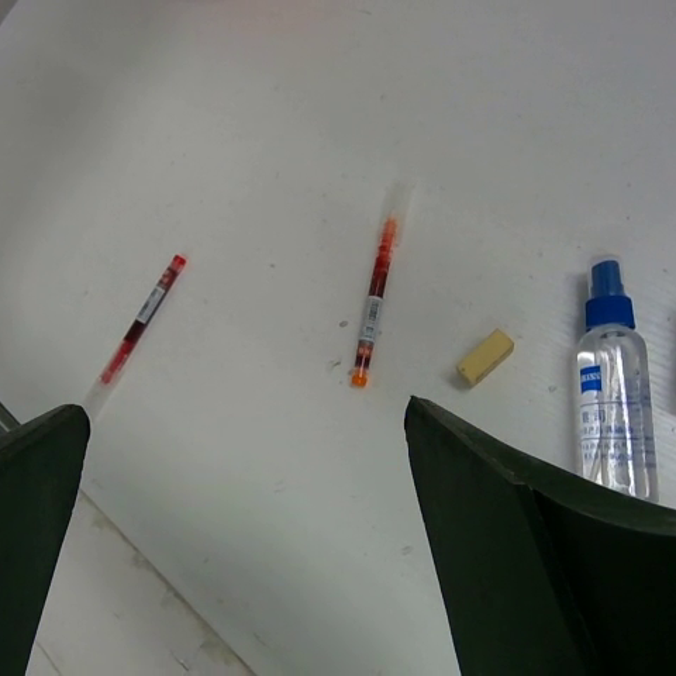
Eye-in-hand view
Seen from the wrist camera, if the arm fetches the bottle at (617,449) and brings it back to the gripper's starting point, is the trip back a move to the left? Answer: yes
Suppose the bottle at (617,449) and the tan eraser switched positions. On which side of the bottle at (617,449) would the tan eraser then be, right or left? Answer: right
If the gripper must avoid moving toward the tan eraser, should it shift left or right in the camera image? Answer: left
